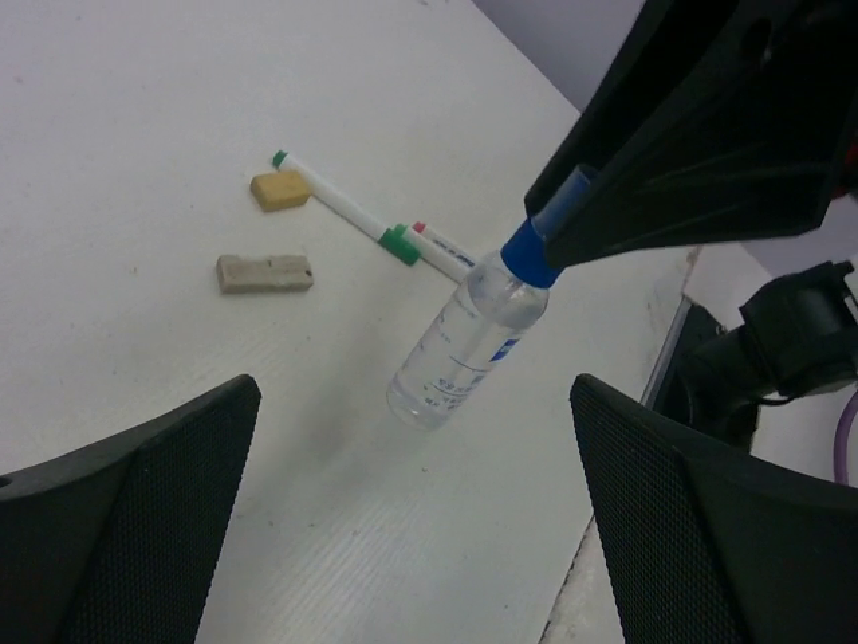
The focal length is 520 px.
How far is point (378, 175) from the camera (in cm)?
41.4
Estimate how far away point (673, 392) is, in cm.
45.9
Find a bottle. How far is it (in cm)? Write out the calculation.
Position in the image: (499, 301)
Edge pixels: (467, 273), (528, 328)
Span in the image = sqrt((528 - 467)**2 + (328 - 273)**2) = 82 px
Actual span ~ 3.1 cm
Depth = focal length * actual span / span in the image = 520 * 3.1 / 82 = 19.7 cm
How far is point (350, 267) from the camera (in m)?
0.36
